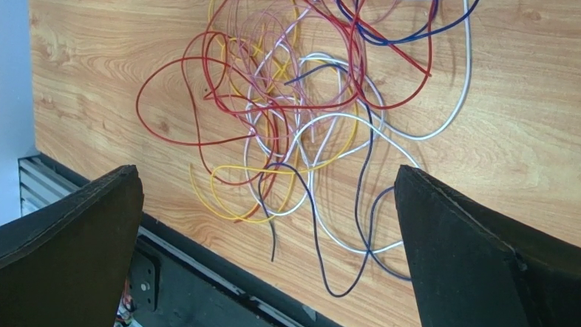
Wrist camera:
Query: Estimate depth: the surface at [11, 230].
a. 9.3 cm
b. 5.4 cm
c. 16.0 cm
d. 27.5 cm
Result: a
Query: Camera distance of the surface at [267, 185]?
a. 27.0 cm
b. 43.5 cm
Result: b
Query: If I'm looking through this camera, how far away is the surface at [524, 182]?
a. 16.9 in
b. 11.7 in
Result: b
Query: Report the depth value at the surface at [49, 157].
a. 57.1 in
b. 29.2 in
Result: b
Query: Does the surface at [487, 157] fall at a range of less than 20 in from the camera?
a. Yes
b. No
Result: a
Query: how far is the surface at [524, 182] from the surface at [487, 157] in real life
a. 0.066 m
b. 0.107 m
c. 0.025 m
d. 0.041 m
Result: c
